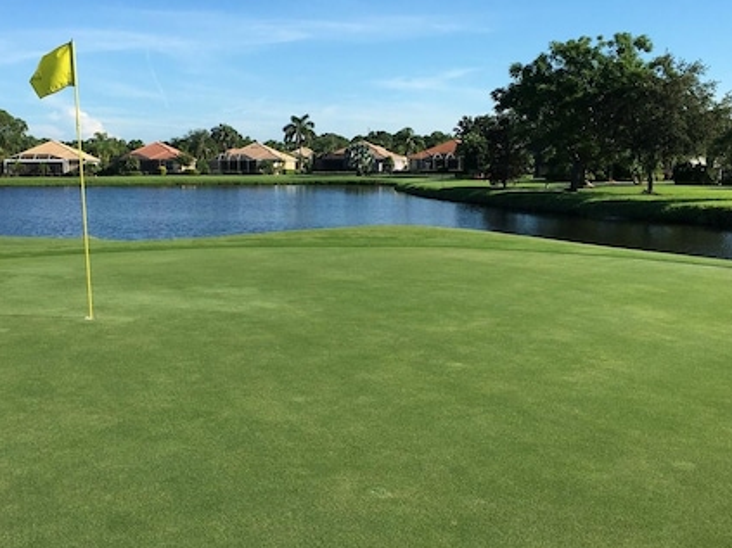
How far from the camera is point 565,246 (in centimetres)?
1916

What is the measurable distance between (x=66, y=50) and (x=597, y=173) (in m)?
75.2

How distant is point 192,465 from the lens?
4.25 metres

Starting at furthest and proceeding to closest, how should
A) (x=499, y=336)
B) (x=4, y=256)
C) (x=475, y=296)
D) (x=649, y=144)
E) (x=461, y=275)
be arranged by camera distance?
(x=649, y=144) → (x=4, y=256) → (x=461, y=275) → (x=475, y=296) → (x=499, y=336)

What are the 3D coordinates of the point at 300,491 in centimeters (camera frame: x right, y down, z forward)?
(-35, 115, 396)

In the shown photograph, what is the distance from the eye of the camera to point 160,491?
12.9 ft

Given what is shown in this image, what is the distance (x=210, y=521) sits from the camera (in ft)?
11.8

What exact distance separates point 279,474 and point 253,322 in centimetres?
397

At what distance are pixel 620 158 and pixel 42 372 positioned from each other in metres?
60.8

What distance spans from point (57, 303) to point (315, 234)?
13.9 m

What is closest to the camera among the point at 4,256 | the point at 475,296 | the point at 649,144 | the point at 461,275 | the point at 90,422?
the point at 90,422

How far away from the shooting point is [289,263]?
1318 cm

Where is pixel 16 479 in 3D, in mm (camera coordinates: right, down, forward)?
(-1925, 1135, 4050)

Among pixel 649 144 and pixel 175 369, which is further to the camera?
pixel 649 144

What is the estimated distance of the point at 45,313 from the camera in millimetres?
8494

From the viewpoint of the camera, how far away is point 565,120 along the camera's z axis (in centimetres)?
6052

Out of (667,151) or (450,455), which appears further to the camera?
(667,151)

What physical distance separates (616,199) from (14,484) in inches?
1926

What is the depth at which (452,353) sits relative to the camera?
22.6ft

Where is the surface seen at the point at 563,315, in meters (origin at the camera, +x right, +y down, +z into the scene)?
(2.23, 0.47, 8.76)

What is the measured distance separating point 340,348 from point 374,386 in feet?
3.76

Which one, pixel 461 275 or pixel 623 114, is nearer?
pixel 461 275

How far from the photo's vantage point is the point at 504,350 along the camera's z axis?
7.07 metres
